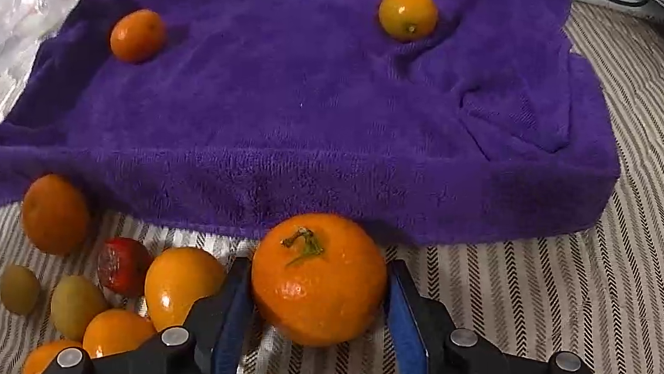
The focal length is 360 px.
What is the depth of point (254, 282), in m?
0.104
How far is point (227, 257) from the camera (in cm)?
14.0
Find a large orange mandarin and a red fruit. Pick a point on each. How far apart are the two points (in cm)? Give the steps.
Large orange mandarin: at (319, 270), depth ≈ 9.5 cm
Red fruit: at (124, 260), depth ≈ 12.4 cm
Difference across the image ≈ 7.6 cm
Depth difference = 12.4 - 9.5 = 2.9 cm
Distance = √(difference across the image² + depth difference²) = √(7.6² + 2.9²) = 8.1 cm
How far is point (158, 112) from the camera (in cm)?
19.2
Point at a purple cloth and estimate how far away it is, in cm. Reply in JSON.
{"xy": [277, 104], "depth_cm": 18.1}
